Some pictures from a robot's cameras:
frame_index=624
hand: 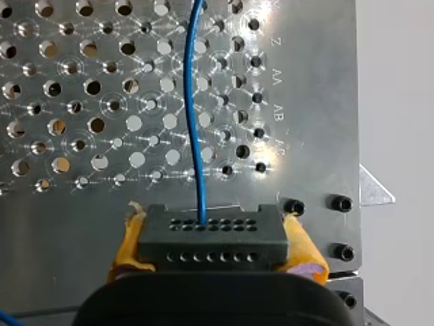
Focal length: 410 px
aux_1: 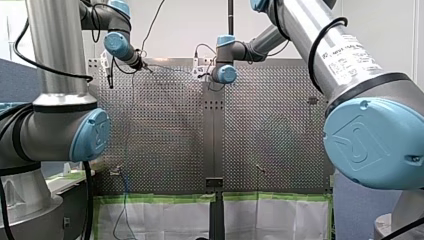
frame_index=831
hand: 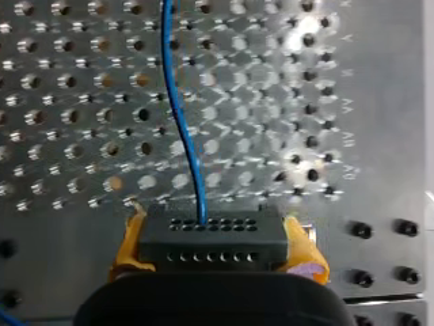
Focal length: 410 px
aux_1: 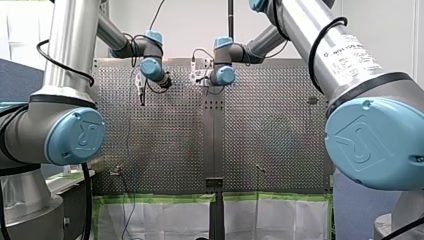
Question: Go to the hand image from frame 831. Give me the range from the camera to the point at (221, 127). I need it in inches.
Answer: About 9.6 in.

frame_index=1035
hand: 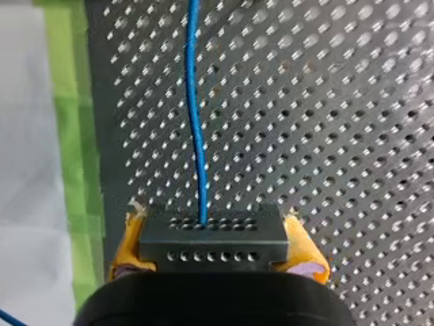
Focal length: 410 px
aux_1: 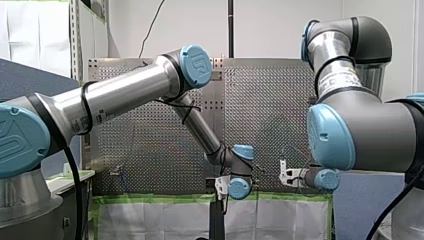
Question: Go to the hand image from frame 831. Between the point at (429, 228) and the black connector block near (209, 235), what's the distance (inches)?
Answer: About 8.7 in.

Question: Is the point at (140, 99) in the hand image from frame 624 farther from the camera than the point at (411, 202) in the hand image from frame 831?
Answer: No.

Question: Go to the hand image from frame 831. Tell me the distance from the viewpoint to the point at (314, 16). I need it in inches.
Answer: About 9.7 in.

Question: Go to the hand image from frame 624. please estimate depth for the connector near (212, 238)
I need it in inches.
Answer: About 4.0 in.

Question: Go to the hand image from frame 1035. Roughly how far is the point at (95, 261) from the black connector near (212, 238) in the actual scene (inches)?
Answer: About 14.8 in.

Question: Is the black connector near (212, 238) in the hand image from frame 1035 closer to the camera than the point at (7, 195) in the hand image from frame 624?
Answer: Yes.

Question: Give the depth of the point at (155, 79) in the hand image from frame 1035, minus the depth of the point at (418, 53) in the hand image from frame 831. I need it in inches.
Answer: 4.4 in.

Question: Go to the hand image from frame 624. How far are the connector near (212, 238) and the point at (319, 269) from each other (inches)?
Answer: About 1.1 in.

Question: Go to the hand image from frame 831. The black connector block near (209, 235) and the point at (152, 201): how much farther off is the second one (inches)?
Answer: About 5.1 in.

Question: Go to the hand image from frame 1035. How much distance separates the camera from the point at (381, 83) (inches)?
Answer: About 13.0 in.

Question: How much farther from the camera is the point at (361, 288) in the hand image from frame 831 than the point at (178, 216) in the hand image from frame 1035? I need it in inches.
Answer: 5.3 in.

